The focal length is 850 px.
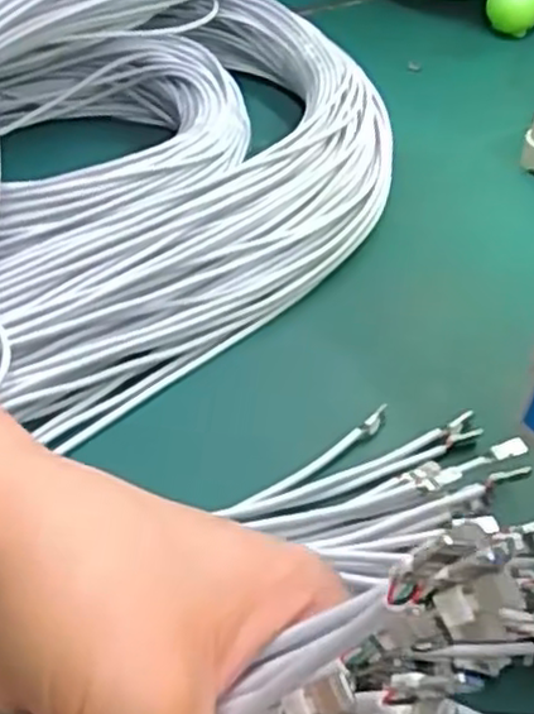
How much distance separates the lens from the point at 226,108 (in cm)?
49.6

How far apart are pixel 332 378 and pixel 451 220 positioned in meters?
0.147

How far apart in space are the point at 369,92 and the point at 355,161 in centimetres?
7.8

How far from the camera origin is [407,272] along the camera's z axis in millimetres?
480

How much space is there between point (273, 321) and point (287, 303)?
0.041 ft

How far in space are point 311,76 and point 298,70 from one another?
0.053 ft

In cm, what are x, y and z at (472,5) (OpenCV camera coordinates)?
(17.1, -29.3, 68.0)

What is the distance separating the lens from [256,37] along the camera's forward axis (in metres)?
0.590

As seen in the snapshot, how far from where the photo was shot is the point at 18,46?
48.2cm

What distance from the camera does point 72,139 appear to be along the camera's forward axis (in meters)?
0.562

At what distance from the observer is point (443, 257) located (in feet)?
1.618

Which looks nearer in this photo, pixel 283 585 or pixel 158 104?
pixel 283 585

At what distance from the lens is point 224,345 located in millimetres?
406

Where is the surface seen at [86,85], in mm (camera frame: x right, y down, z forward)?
(-119, -180, 539)

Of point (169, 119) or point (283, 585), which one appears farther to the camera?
point (169, 119)

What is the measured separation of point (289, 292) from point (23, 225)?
0.453 feet

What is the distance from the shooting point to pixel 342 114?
500 mm

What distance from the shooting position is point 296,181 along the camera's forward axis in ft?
1.497

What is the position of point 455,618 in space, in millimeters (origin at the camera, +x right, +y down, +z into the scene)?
(35, 48, 169)

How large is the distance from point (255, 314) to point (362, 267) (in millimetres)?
85
